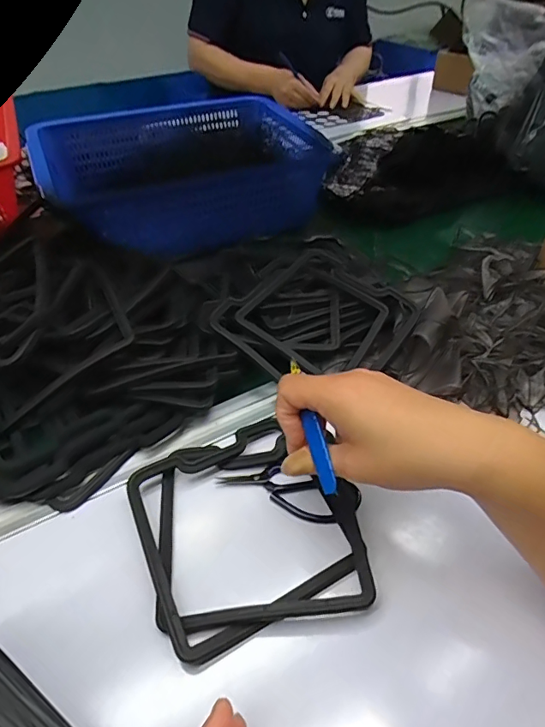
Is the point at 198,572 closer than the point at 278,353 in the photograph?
Yes

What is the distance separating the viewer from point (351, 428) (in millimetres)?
295

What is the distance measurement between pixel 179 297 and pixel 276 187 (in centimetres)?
27.6

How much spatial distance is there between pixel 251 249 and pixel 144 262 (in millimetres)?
133

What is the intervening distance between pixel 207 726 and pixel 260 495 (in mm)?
171

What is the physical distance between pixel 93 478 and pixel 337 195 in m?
0.582

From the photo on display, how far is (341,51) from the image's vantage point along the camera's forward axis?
1.241 meters

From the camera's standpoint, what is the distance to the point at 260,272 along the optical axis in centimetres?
56.1

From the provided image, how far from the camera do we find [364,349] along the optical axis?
1.627 feet

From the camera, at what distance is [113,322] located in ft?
1.469

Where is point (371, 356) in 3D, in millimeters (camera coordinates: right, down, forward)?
(102, -8, 498)

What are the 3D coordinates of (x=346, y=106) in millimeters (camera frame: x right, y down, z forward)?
(172, -593, 1113)

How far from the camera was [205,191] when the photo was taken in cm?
66.2

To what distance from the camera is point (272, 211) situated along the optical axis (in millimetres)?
687

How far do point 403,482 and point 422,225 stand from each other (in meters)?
0.521

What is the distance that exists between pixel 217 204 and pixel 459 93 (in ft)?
2.698

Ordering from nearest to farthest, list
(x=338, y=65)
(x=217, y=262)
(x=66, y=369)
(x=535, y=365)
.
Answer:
1. (x=66, y=369)
2. (x=535, y=365)
3. (x=217, y=262)
4. (x=338, y=65)

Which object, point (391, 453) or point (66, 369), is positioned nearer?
point (391, 453)

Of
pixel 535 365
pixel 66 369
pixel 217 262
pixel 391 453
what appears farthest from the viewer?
pixel 217 262

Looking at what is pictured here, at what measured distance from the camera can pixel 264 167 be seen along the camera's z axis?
26.99 inches

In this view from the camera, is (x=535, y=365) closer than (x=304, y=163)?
Yes

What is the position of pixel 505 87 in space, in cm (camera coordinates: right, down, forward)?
(40.1, -47.5, 82.8)

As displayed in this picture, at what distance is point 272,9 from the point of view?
1102 mm
